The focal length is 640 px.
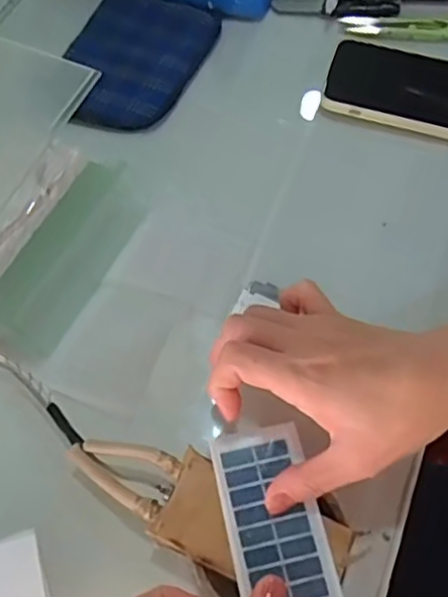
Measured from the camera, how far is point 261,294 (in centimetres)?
44.7

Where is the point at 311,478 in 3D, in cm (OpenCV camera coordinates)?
(4.6, 9.5, 34.1)

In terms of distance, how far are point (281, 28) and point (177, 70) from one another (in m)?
0.11

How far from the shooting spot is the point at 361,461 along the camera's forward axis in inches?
13.16

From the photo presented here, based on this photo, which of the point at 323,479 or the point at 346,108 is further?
the point at 346,108

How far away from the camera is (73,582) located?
14.91 inches

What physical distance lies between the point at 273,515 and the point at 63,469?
5.54 inches

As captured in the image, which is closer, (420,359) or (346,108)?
(420,359)

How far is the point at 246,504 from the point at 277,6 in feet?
1.49

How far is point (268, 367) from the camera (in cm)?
33.8

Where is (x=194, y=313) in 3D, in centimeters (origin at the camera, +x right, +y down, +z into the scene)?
(-2.1, 1.0, 44.4)

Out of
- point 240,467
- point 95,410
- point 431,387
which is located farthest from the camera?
point 95,410

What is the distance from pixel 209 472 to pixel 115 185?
233mm

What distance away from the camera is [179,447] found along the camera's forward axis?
406mm

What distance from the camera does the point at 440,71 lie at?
1.809 feet

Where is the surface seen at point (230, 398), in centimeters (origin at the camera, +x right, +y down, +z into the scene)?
(0.3, 5.5, 35.0)

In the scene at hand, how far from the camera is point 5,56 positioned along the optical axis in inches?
17.15

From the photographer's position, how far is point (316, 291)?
385mm

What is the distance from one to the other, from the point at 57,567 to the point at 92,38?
17.14 inches

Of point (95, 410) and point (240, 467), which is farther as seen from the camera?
point (95, 410)

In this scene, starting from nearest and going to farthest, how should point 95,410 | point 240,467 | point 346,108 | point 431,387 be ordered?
point 431,387 → point 240,467 → point 95,410 → point 346,108

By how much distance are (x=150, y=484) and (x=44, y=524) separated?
7.7 cm

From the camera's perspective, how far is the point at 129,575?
377 millimetres
